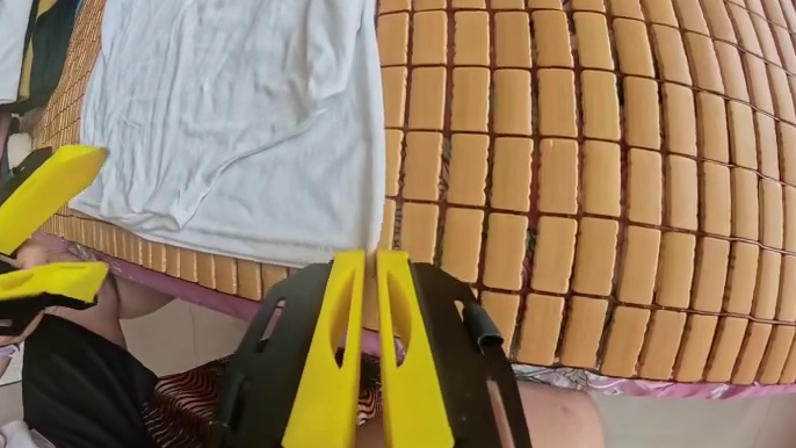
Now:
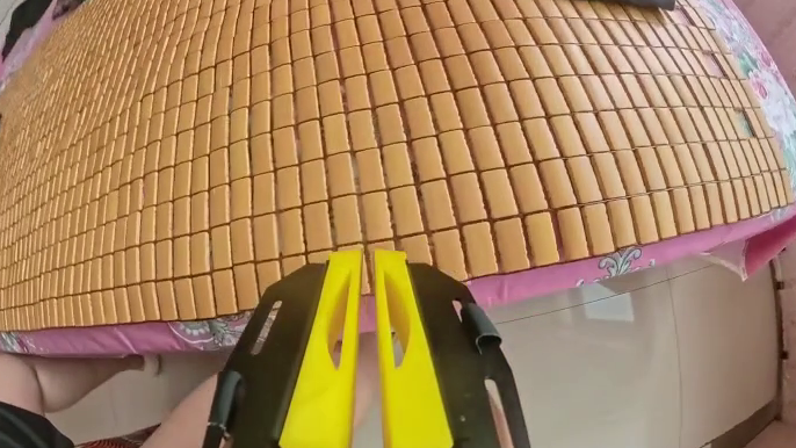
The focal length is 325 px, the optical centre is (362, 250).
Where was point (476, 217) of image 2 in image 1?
out of view
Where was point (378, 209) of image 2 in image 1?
[774, 272]
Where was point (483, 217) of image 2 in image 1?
out of view
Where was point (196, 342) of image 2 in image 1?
hidden
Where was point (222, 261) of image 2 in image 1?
[553, 275]
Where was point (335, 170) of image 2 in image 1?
[746, 190]
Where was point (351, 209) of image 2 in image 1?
[752, 260]
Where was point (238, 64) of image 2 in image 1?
out of view
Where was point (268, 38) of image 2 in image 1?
out of view
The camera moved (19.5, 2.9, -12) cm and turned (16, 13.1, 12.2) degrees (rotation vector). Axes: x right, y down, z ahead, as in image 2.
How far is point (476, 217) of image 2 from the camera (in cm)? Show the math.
In image 1: out of view, so can't triangulate
Estimated depth ≈ 23.9 cm
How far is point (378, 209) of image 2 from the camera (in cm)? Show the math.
In image 1: (774, 272)
Lens distortion: too large to triangulate
Estimated depth ≈ 25.7 cm
